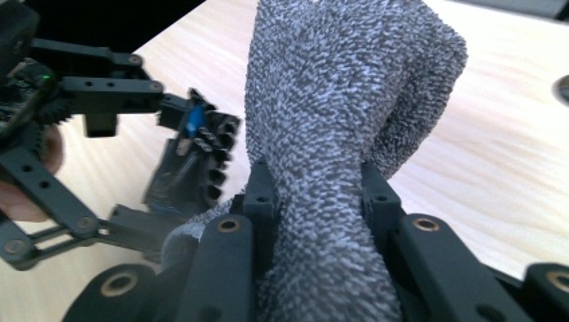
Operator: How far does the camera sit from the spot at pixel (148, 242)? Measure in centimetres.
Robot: 13.3 centimetres
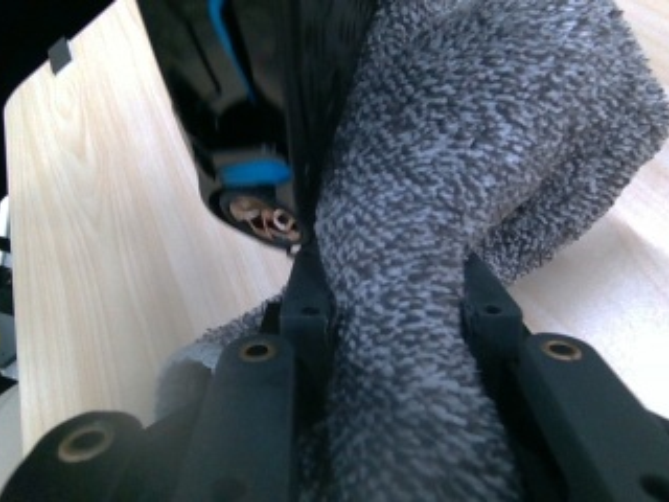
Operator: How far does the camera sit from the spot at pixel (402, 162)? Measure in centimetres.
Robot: 8.1 centimetres
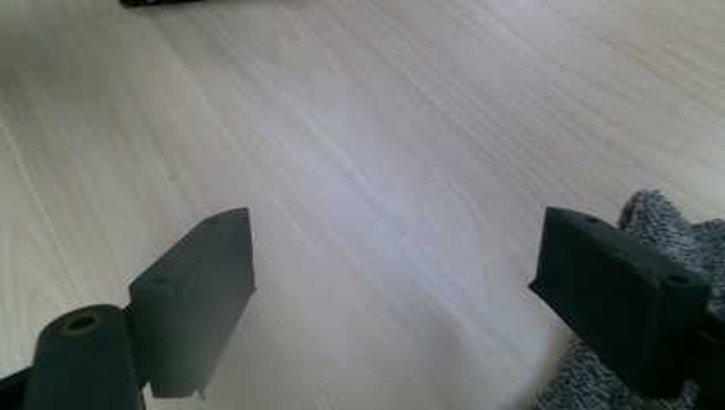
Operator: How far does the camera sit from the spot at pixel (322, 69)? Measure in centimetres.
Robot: 22.7 centimetres
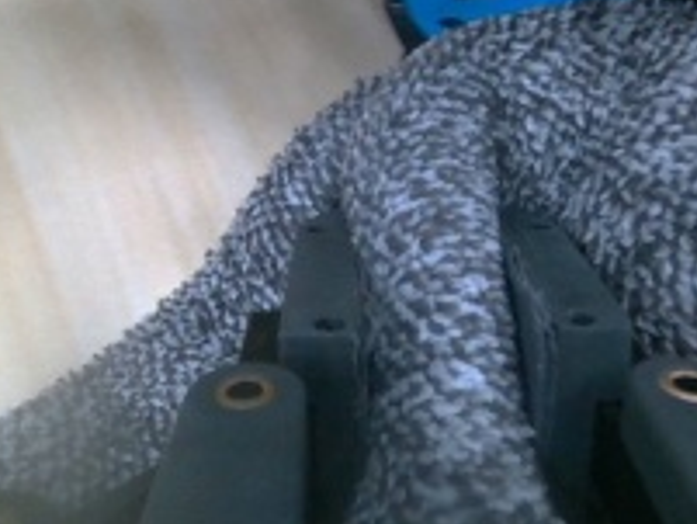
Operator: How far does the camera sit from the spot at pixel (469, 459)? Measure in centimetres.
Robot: 6.3 centimetres
